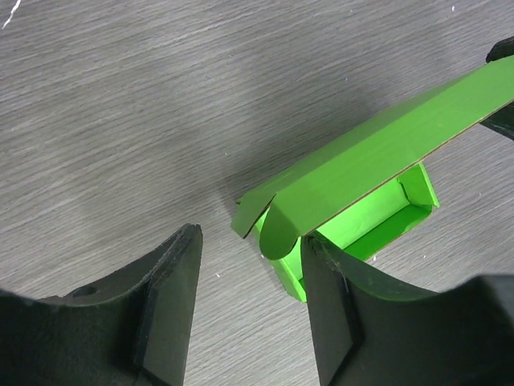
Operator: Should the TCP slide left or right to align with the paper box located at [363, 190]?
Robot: Right
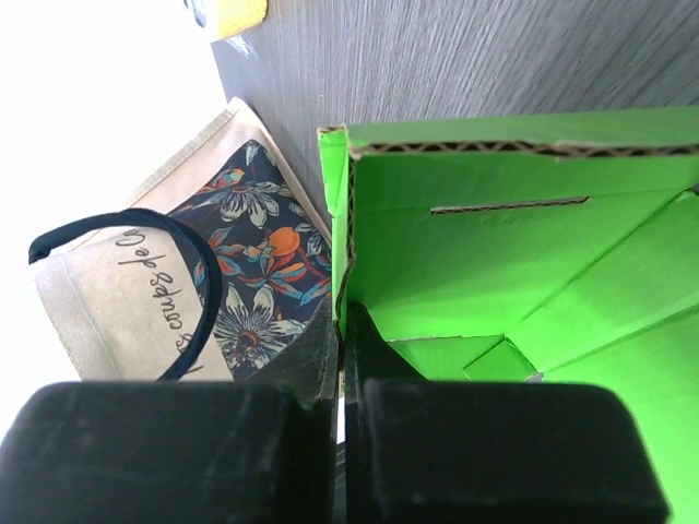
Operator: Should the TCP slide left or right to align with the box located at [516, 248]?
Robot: Right
